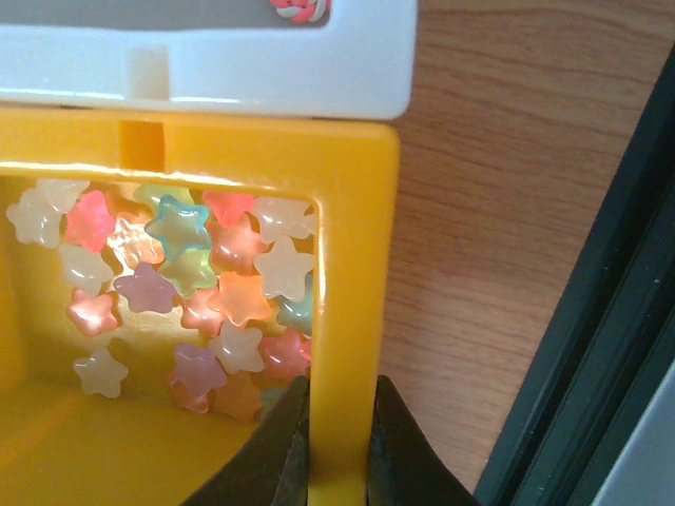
- What's the z-distance of the spot at [155, 363] from the camera?
[A] 7.0 cm [B] 14.7 cm
- [B]
- Is the spot at [238, 177] less than 4.3 cm away from where the picture was taken?
[A] Yes [B] No
- [B]
- please estimate depth for the spot at [167, 229]
[A] 13.1 cm [B] 6.6 cm
- [A]
- Can you tell how far the spot at [207, 115] is from the camera?
[A] 13.7 cm [B] 6.6 cm
- [B]
- Which of the spot at [593, 481] and the spot at [569, 94] is at the greater distance from the camera?
[A] the spot at [569, 94] [B] the spot at [593, 481]
- [B]
- distance camera the spot at [190, 228]
[A] 2.1 cm [B] 7.1 cm [C] 3.9 cm [D] 13.0 cm
- [D]
- I'd like to know the distance between the spot at [190, 228] and the spot at [569, 94].
[A] 5.7 cm [B] 4.0 cm [C] 8.2 cm [D] 11.8 cm
- [D]
